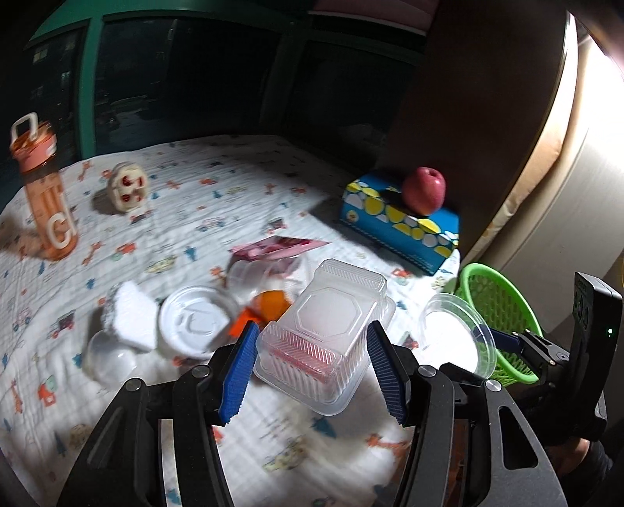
What is the distance between the camera and the small skull-like toy near (127,187)? (Unit: inches) A rough figure will do.
12in
Which is the far one, the surface at (379,241) or the white round lid near (192,320)?
the surface at (379,241)
Estimate the distance between the camera and the surface at (482,113). (Unit: inches) A rough figure will do.
13in
Give the depth of the surface at (390,358) relative to the camera. (Unit: inches) A rough figure will do.
3in
